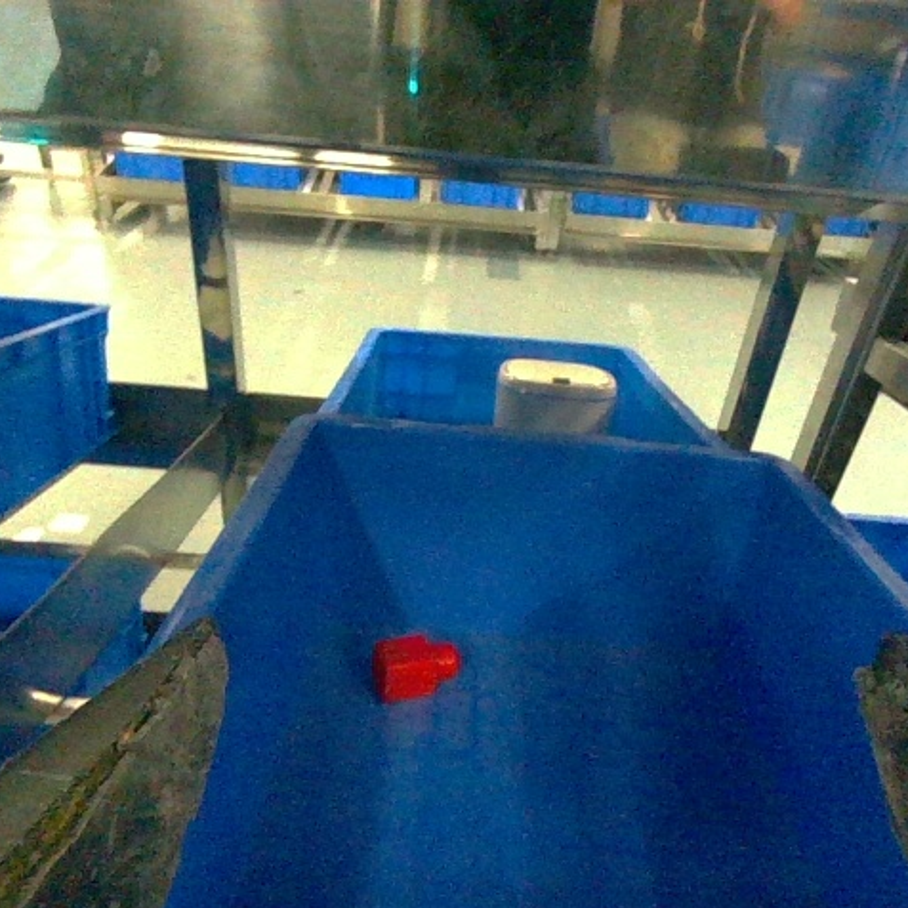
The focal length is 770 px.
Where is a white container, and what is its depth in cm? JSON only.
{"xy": [546, 395], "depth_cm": 83.0}
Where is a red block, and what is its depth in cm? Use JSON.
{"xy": [411, 662], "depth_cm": 52.0}
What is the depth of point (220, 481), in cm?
95.5
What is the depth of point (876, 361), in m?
0.849
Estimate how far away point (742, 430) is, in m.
0.968
